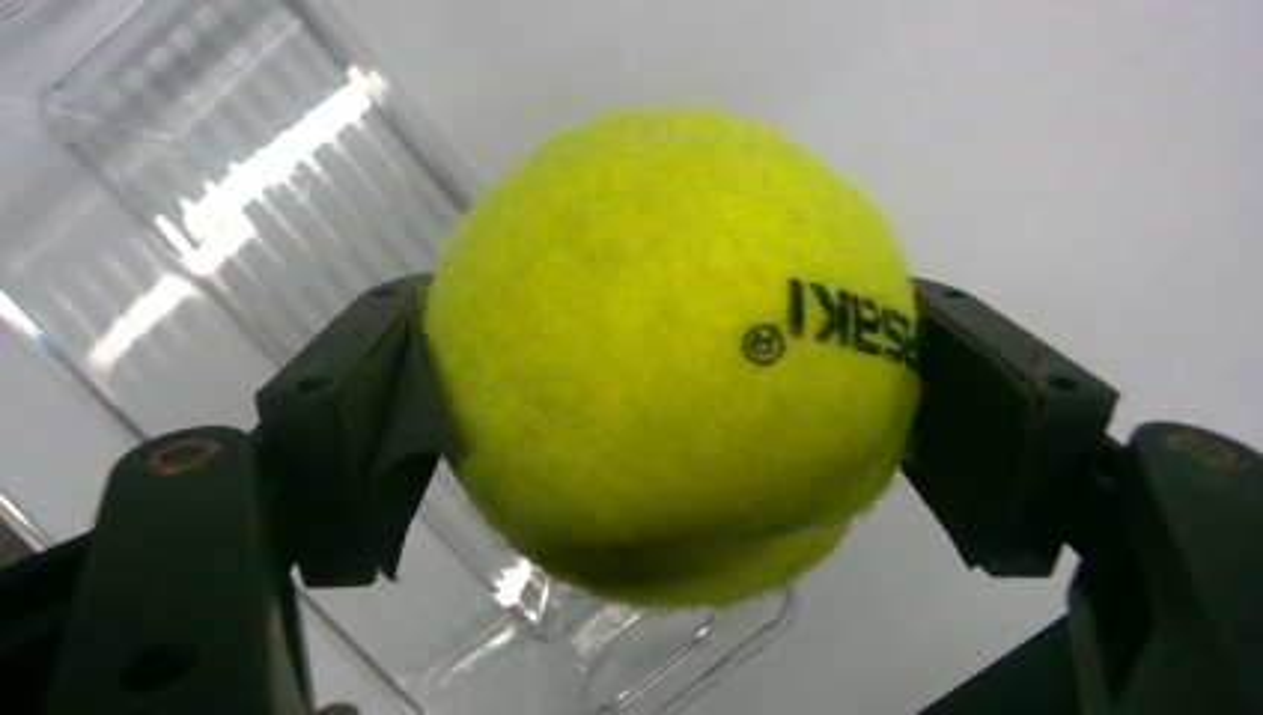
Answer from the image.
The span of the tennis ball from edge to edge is 2.6 in.
